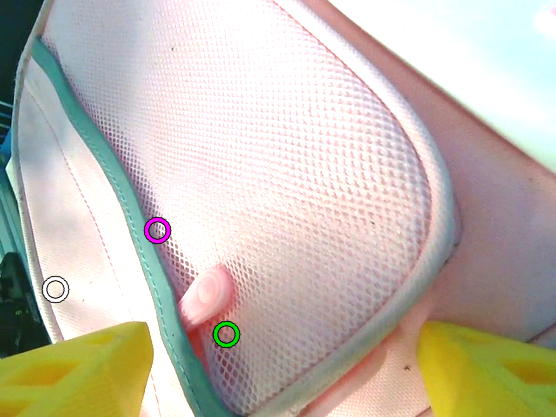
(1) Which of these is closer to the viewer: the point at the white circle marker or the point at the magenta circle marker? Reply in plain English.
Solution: Between the point at the magenta circle marker and the point at the white circle marker, the nearer to the camera turns out to be the point at the magenta circle marker.
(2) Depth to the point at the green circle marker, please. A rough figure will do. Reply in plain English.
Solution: The distance from the camera to the point at the green circle marker is 10 cm.
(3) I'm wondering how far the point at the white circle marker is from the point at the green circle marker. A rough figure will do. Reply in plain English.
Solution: Between the point at the green circle marker and the point at the white circle marker, the distance is 10 cm.
